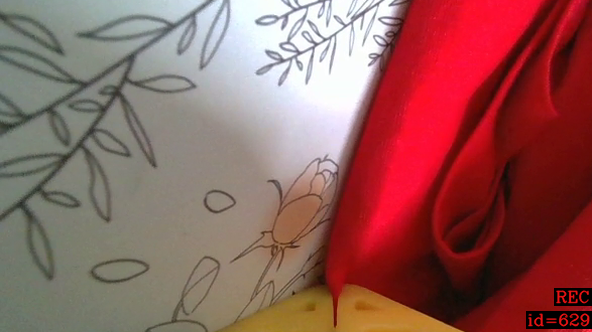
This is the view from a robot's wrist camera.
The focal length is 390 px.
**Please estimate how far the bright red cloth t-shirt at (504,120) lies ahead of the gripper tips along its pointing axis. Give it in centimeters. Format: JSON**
{"value_cm": 2.7}

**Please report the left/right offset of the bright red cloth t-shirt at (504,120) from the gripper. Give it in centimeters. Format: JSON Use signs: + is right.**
{"right_cm": 4.4}

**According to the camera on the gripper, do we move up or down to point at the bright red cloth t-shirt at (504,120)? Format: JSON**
{"value": "up"}

